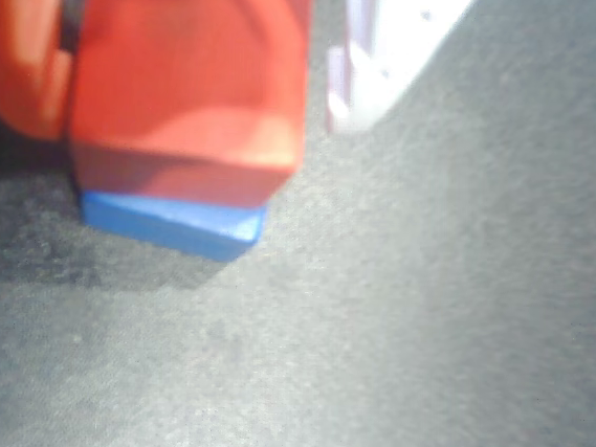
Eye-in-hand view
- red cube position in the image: [186, 88]
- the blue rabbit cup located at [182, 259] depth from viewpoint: not found
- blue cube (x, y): [173, 224]
